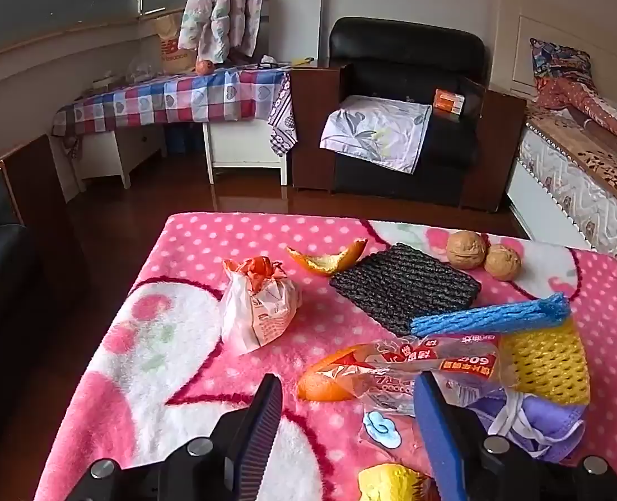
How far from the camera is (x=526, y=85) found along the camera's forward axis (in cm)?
144.9

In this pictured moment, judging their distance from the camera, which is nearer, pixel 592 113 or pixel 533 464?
pixel 533 464

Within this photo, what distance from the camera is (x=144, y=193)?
160.3 cm

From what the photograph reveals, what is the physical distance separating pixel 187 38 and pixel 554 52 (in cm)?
180.3

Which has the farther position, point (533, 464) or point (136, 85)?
point (136, 85)

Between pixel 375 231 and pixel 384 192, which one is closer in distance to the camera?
pixel 375 231

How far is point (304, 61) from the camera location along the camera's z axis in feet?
4.876

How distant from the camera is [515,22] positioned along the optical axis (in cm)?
129.0

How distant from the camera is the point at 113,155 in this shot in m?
1.565

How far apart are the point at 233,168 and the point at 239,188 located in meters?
0.191

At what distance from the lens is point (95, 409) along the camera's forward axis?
0.596 ft

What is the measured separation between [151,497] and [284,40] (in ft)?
6.683

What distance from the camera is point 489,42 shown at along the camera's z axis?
1.469 meters

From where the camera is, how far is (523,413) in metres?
0.125

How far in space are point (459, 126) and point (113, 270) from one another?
144.4 cm

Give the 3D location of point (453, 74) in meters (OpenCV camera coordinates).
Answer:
(0.695, -0.925, 1.484)

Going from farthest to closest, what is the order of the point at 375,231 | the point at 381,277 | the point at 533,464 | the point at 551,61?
1. the point at 551,61
2. the point at 375,231
3. the point at 381,277
4. the point at 533,464

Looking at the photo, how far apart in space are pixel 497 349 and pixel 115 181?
208.9 centimetres

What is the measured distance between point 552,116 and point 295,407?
155.5 cm

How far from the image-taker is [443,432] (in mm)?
77

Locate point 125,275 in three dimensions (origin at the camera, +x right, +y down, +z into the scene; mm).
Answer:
(-657, 68, 1112)

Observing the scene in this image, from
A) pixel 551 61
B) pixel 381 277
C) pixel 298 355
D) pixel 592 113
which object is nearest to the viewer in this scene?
pixel 298 355

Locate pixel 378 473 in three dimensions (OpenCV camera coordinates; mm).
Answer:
(34, 113, 147)
